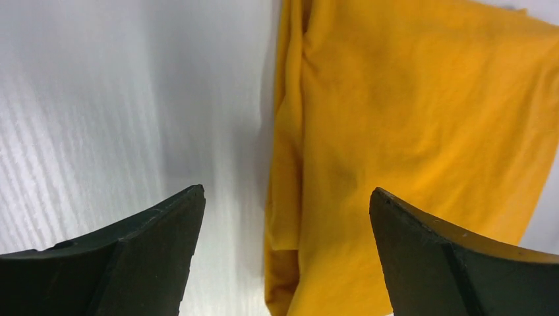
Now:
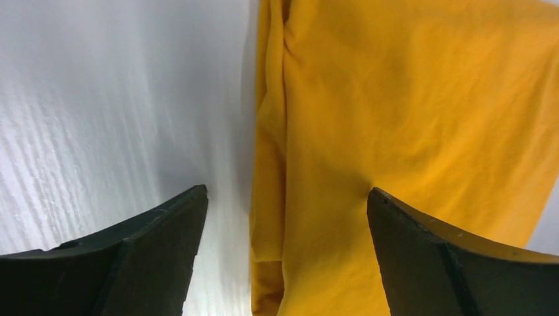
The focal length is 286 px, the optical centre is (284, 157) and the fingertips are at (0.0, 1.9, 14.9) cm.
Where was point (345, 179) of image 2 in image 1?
[355, 176]
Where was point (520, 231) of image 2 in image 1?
[514, 227]
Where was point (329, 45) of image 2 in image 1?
[342, 55]
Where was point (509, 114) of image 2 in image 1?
[502, 119]
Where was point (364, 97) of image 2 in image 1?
[372, 102]
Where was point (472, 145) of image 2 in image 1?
[469, 148]
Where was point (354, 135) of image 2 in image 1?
[360, 136]
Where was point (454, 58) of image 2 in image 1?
[452, 68]
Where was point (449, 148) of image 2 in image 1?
[448, 150]
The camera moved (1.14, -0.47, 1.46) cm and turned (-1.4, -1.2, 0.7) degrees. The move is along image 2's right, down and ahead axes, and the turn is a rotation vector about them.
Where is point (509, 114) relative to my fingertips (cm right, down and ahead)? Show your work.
Match in image 1: (502, 119)
Lens distortion: small
Corrected for the turn = (502, 119) rotated by (1.4, 1.2, -0.7) degrees = (512, 108)
Shift in y = 108 - 114 = -6 px, too small to triangulate
Depth ≈ 18.3 cm
Right of the camera ≈ 14.7 cm
Down from the camera ≈ -2.8 cm
Offset = (right, down, depth) - fingertips = (14.7, -2.8, 18.3) - (0.0, 1.9, 14.9) = (14.7, -4.7, 3.4) cm
Between the fingers? no
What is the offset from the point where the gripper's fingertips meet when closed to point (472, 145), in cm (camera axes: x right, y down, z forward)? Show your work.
Match in image 1: (469, 148)
Lens distortion: small
Corrected for the turn = (469, 148) rotated by (1.4, 1.2, -0.7) degrees = (478, 138)
Shift in y = 138 - 145 = -7 px, too small to triangulate
Depth ≈ 17.8 cm
Right of the camera ≈ 11.9 cm
Down from the camera ≈ -0.8 cm
Offset = (right, down, depth) - fingertips = (11.9, -0.8, 17.8) - (0.0, 1.9, 14.9) = (11.9, -2.7, 2.9) cm
Between the fingers? no
